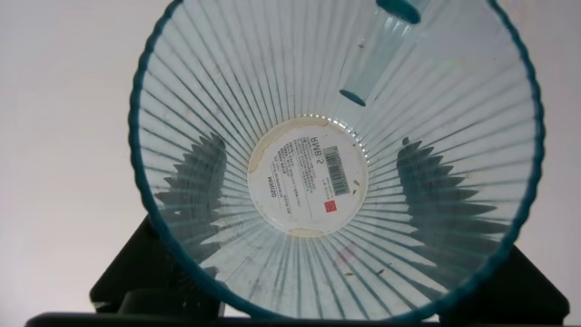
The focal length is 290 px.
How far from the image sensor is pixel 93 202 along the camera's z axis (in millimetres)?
260

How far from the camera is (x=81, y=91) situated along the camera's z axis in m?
0.26

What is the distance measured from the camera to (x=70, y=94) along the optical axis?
0.26 m

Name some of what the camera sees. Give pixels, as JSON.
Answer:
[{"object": "ribbed cup", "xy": [271, 245]}]

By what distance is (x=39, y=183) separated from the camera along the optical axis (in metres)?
0.26

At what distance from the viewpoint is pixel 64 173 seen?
259 mm

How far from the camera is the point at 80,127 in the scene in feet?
0.85

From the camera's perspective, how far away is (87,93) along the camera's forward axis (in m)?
0.26

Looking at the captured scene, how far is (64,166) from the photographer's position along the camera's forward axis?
0.26 metres
